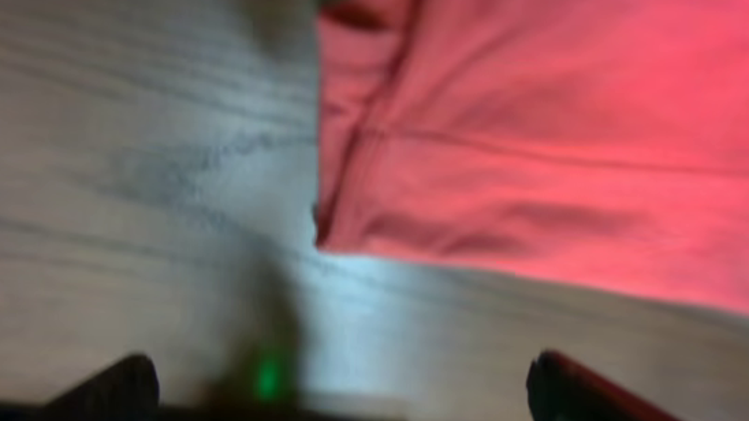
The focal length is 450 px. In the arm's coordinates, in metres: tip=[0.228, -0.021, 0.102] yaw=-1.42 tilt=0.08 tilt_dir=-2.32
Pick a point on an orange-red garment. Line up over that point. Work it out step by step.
Orange-red garment: pixel (548, 137)
Where the gripper would land: (328, 170)
Offset right in the picture ~ 0.089 m
Offset up in the picture ~ 0.017 m
Picture right, in the arm's axes = (cos(yaw), sin(yaw)) = (cos(-1.42), sin(-1.42)) = (0.150, -0.989)
Picture up, in the arm's axes = (-sin(yaw), cos(yaw)) = (0.989, 0.150)
Move = offset right * picture right + offset up * picture up = 0.089 * (0.150, -0.989) + 0.017 * (0.989, 0.150) = (0.030, -0.085) m
Target = tip + move = (0.228, -0.021) + (0.030, -0.085) = (0.258, -0.106) m
Length of the move = sqrt(0.030**2 + (-0.085)**2) = 0.090 m
Already lined up (within 0.02 m)? 0.090 >= 0.02, so no
